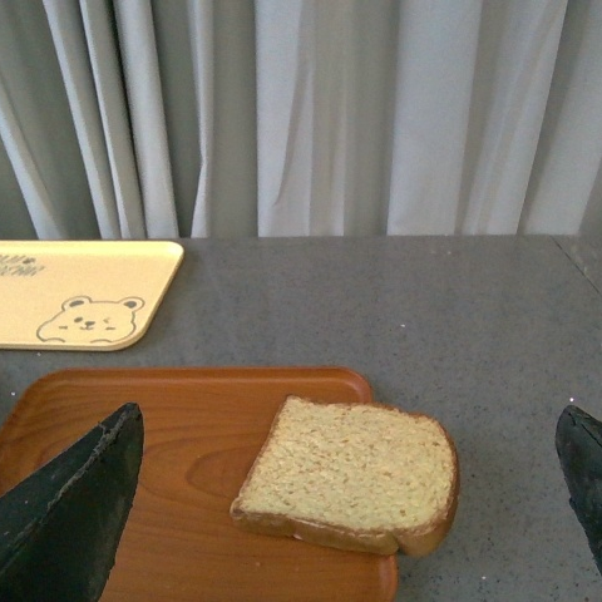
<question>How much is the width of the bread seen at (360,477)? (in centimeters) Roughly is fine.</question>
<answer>14 cm</answer>
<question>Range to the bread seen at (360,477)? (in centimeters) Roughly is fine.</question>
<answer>35 cm</answer>
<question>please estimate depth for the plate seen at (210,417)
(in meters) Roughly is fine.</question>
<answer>0.43 m</answer>
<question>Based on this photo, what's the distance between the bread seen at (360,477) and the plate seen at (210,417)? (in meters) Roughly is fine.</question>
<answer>0.15 m</answer>
